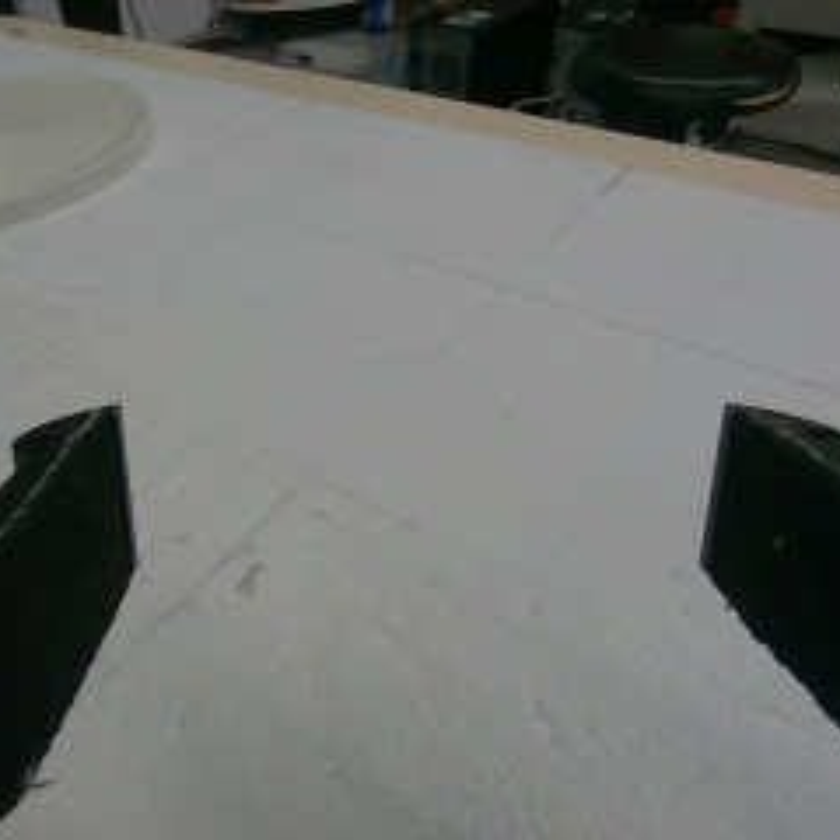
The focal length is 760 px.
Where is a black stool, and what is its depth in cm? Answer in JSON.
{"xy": [670, 78], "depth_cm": 98.4}
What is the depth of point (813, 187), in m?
0.345
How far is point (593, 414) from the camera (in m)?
0.241
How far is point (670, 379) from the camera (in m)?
0.251
